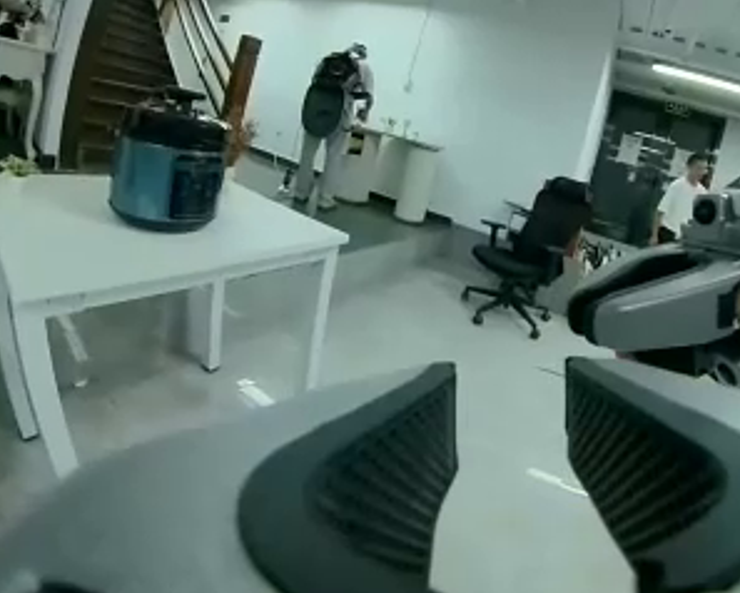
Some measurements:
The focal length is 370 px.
Measured from the camera, is the spot at pixel (524,502) farther than the spot at pixel (512,235)? Write 1 for yes and 0 for no.
=> 0
I'd like the distance from the camera to the spot at pixel (559,252).
=> 2.29 m
Of the spot at pixel (601,75) and the spot at pixel (310,26), which has the smaller depth?
=> The spot at pixel (601,75)
What depth does the camera see the spot at pixel (292,282) at?
=> 2.49 m
From the camera, how far is the spot at pixel (569,507)?
=> 1.23 m
